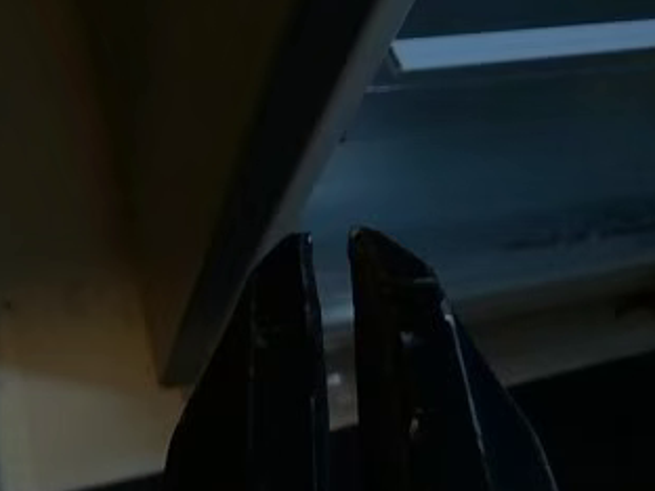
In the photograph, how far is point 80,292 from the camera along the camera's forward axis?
0.517 metres

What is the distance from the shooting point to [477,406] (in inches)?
2.99

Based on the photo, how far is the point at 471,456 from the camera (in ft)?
0.234

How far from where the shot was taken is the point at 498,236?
459 millimetres

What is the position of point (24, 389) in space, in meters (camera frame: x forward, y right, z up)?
(0.483, -0.171, -0.081)

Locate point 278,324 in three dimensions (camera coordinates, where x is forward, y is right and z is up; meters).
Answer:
(0.085, -0.005, -0.008)

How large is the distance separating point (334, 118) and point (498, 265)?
0.234m

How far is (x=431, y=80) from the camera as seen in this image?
0.943ft

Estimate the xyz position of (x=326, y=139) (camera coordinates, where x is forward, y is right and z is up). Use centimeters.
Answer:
(27.9, 0.0, 3.5)

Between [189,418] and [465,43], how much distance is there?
0.229 m

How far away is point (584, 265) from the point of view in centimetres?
49.9

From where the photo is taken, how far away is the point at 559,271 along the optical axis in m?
0.496

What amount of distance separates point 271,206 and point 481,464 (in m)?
0.248

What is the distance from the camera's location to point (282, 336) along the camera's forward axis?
84 mm

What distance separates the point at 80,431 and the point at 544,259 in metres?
0.277

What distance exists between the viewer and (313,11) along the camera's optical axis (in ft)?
0.719
